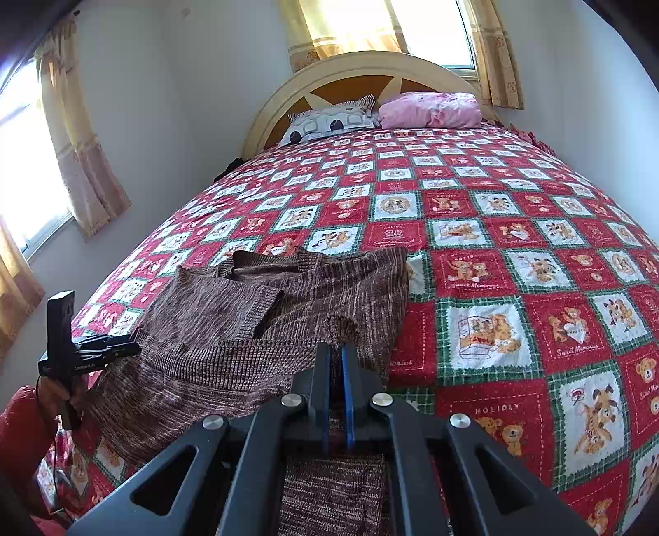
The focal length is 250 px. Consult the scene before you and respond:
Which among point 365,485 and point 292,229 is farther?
point 292,229

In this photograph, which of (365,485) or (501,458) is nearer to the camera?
(501,458)

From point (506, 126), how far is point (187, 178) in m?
2.40

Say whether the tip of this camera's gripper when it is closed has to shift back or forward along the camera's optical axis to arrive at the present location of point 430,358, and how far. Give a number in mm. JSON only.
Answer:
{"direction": "forward", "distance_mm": 55}

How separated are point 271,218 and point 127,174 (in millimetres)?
1534

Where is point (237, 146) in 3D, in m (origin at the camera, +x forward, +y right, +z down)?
(1.726, -0.766, -1.111)

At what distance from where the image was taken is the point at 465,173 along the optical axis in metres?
0.50

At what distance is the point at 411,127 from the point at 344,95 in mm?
613

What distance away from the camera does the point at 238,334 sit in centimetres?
25.6

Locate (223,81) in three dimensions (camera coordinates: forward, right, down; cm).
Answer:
(136.3, -85.4, -158.4)

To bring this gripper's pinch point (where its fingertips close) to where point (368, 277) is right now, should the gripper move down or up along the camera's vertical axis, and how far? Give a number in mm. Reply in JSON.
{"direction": "up", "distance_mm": 44}

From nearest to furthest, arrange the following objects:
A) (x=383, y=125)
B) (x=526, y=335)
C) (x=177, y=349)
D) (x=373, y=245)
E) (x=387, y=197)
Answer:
1. (x=526, y=335)
2. (x=177, y=349)
3. (x=373, y=245)
4. (x=387, y=197)
5. (x=383, y=125)

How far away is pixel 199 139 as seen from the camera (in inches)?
67.60

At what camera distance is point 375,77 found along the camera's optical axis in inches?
47.44

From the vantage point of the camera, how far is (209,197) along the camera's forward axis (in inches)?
35.44

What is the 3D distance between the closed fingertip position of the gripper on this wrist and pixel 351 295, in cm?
12.8

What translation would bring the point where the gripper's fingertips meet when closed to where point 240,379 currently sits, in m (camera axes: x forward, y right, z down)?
(0.082, -0.086, 0.051)

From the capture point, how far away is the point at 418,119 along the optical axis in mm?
1029

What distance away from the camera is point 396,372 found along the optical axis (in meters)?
0.18

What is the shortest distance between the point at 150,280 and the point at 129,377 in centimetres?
30.8

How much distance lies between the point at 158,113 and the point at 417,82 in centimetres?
189.4

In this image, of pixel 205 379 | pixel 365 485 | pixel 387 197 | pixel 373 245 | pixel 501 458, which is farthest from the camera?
pixel 387 197

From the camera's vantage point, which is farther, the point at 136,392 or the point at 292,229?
the point at 292,229

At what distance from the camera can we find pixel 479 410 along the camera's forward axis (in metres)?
0.14

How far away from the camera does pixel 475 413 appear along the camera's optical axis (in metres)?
0.14

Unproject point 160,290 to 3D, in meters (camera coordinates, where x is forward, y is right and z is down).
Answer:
(0.419, -0.342, 0.014)

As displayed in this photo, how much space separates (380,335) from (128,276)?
0.69 m
